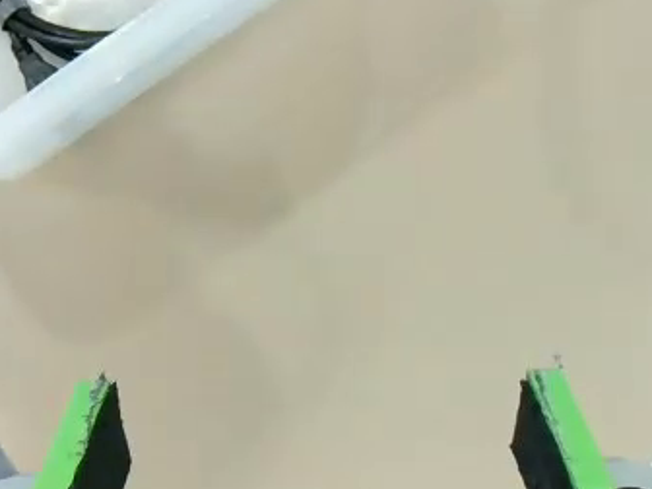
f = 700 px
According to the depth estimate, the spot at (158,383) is 391 millimetres from the camera.
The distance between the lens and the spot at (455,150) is 412 millimetres.
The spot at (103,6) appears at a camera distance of 388 millimetres.
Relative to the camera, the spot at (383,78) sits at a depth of 412 millimetres.
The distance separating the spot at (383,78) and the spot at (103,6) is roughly 173 millimetres.
